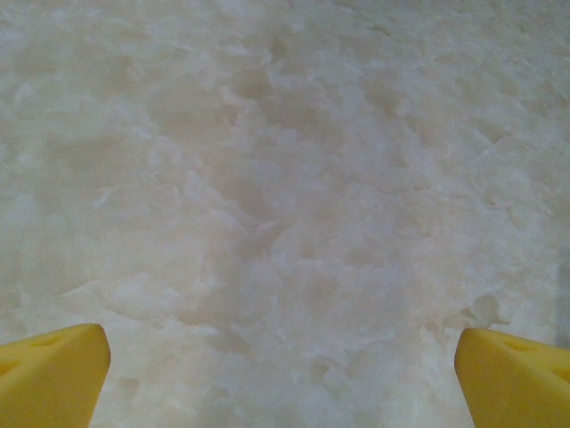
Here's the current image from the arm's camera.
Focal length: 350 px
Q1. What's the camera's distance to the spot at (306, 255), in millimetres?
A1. Approximately 266 mm

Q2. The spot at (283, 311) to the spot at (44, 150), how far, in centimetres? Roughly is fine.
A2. Approximately 21 cm

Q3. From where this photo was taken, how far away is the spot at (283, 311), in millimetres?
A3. Approximately 246 mm

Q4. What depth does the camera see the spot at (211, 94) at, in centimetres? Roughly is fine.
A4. Approximately 30 cm

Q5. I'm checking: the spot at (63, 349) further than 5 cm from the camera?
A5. Yes

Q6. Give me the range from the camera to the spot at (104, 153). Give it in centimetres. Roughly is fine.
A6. Approximately 26 cm

